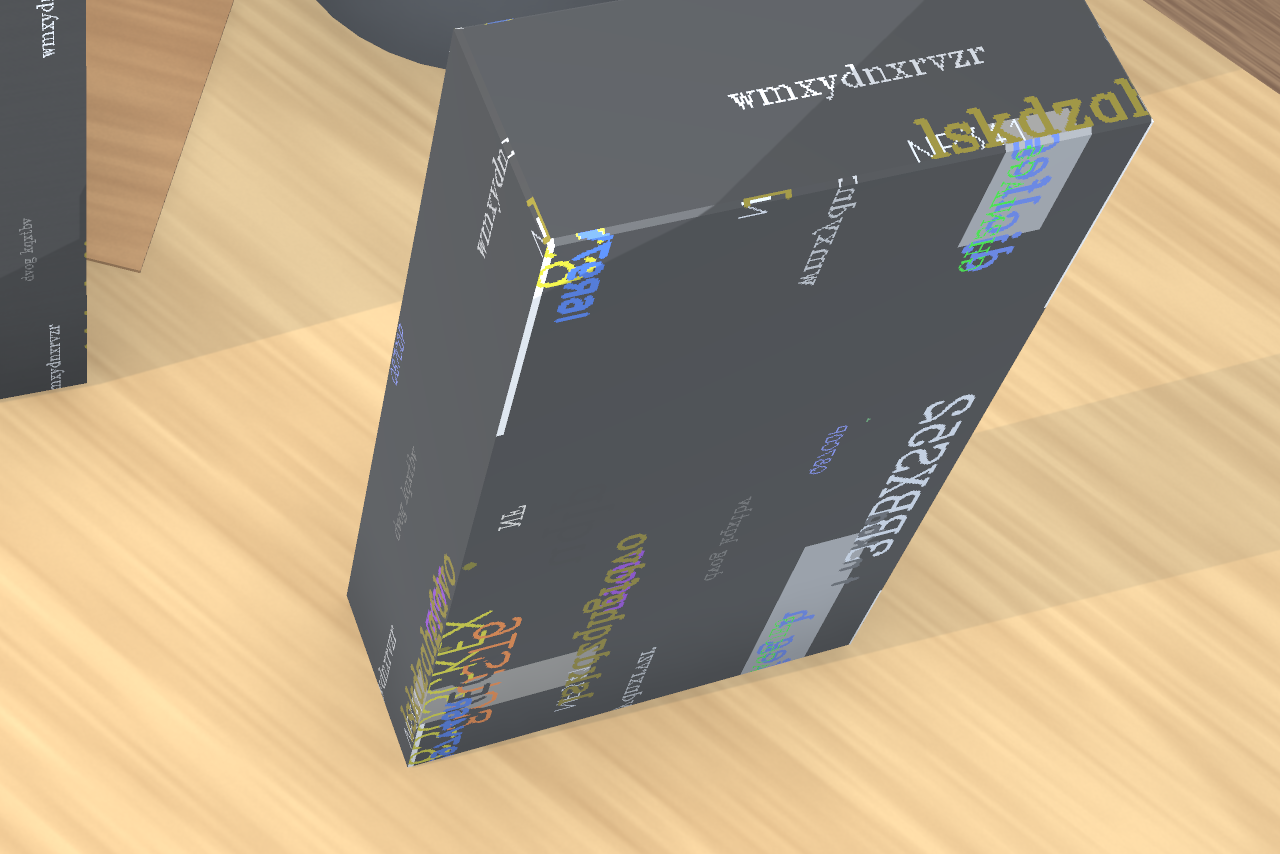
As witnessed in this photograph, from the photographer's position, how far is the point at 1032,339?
554mm

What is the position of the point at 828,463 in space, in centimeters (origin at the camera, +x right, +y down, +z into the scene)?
(3.2, 0.6, 42.3)

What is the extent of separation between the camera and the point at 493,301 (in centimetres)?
35.6

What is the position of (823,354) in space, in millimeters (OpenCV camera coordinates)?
(28, -11, 386)

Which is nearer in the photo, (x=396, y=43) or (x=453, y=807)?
(x=453, y=807)

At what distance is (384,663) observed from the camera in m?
0.472

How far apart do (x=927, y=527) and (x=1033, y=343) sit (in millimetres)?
57

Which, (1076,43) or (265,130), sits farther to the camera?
(265,130)

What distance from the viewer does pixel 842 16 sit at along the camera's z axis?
35.9cm

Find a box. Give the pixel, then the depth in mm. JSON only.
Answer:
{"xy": [706, 333], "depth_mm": 366}

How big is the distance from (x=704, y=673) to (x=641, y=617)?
4.1cm

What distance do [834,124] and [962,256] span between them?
0.125 ft

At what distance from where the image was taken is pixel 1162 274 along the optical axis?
57.1 centimetres

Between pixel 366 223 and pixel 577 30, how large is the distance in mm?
196

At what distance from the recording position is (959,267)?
37.8 centimetres

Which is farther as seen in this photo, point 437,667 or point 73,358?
point 73,358

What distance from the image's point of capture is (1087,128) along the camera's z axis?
1.170 feet

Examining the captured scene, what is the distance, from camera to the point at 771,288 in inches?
14.24
